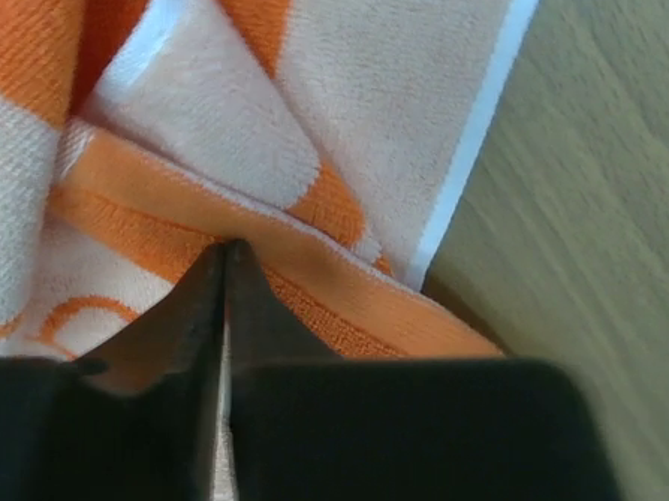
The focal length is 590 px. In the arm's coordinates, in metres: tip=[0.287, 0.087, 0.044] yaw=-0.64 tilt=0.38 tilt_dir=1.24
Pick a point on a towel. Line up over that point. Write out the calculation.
Towel: at (77, 48)
Spot straight below the gripper: (236, 218)
Offset right in the picture: about -0.025 m
Offset up in the picture: about 0.056 m
Picture right, in the arm's axes = (cos(yaw), sin(yaw)) = (cos(-0.64), sin(-0.64)) = (0.802, -0.597)
Picture up, in the arm's axes = (-sin(yaw), cos(yaw)) = (0.597, 0.802)
Move = offset right * picture right + offset up * picture up = -0.025 * (0.802, -0.597) + 0.056 * (0.597, 0.802) = (0.013, 0.060) m
New position = tip + move = (0.287, 0.087) + (0.013, 0.060) = (0.300, 0.147) m
Length of the move = sqrt(0.013^2 + 0.060^2) = 0.061 m
Lined up to begin with (within 0.02 m)? 0.061 >= 0.02, so no
